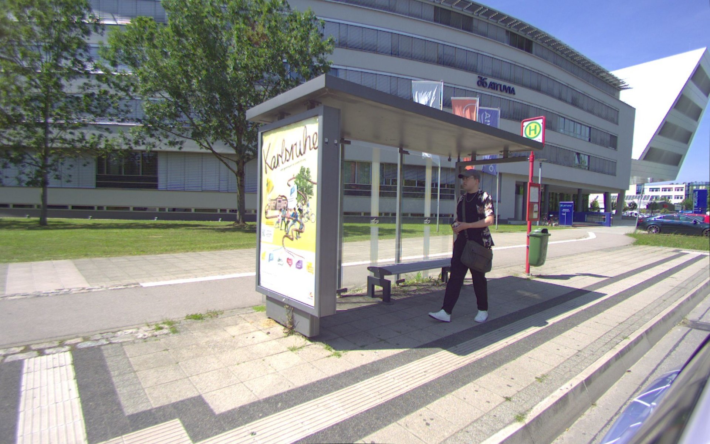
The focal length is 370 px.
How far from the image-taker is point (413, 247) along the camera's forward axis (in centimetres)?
1121

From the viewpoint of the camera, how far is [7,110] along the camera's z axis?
14659mm

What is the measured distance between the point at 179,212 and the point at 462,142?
24776 mm

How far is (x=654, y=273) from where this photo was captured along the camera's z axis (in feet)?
26.0

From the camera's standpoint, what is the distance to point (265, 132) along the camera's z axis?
13.9 ft

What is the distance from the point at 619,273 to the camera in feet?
25.4

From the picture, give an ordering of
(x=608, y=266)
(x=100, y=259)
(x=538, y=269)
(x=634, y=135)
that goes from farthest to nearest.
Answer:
(x=634, y=135) > (x=608, y=266) > (x=538, y=269) > (x=100, y=259)

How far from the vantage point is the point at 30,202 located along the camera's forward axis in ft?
84.3

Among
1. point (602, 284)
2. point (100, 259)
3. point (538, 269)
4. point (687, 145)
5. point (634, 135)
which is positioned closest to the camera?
point (602, 284)

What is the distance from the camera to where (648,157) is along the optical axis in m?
58.6

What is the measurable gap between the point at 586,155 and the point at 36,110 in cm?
4901

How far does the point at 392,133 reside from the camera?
5141mm

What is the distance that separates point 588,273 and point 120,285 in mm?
8683

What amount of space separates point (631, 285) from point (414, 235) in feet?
28.5

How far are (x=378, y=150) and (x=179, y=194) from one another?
79.0 ft

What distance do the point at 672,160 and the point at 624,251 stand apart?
226 feet

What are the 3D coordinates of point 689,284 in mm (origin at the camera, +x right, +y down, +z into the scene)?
(6494, 1227, 7038)

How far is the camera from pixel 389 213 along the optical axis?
29705 millimetres

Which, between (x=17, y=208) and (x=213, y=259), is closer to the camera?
(x=213, y=259)

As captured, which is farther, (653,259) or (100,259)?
(653,259)

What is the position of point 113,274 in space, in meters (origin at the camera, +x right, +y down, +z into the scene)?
(-3.91, 0.90, 6.07)

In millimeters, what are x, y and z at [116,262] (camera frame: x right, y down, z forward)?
(-4533, 838, 7114)

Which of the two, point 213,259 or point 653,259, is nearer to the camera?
point 213,259
